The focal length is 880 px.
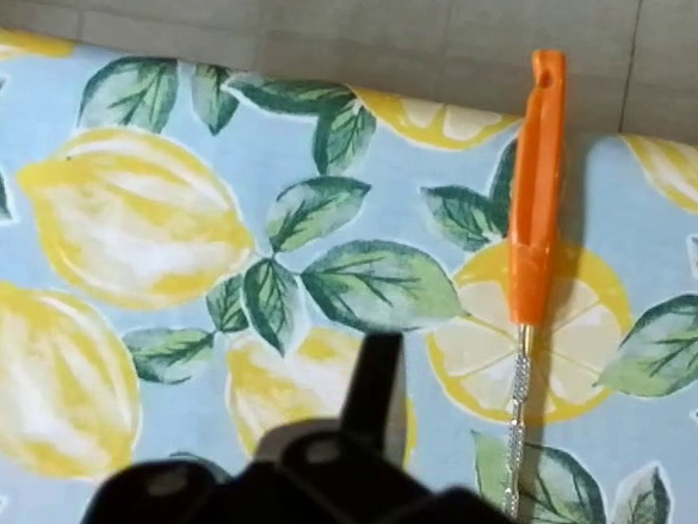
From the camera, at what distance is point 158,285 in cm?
35.6

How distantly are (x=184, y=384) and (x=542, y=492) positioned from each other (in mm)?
146

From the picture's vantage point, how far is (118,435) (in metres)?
0.363

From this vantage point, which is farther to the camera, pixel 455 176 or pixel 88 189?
pixel 88 189

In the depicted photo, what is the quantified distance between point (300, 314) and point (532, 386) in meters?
0.094

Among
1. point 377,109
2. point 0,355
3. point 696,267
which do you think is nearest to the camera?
point 696,267

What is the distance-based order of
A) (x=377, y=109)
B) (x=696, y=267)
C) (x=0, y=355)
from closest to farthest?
(x=696, y=267), (x=377, y=109), (x=0, y=355)

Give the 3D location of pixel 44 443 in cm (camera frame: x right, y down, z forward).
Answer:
(-11.8, 7.2, 36.9)

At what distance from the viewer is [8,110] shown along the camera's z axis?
14.21 inches

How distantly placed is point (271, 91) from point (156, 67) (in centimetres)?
4.5

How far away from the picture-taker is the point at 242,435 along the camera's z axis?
1.163ft

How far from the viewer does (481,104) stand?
106.5 centimetres

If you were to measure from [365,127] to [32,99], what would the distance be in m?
0.129

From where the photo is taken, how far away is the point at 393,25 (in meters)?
1.084

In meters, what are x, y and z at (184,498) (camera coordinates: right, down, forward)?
(-0.019, 0.028, 0.108)

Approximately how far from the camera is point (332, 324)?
34.5 cm

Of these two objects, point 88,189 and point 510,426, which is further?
point 88,189

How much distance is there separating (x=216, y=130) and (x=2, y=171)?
85 millimetres

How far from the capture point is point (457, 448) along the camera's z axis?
0.339 metres

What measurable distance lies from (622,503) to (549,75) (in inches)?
6.55

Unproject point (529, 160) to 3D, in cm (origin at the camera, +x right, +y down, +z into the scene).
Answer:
(6.7, -3.8, 31.7)

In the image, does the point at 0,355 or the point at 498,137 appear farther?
the point at 0,355

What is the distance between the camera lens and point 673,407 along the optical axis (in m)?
0.321
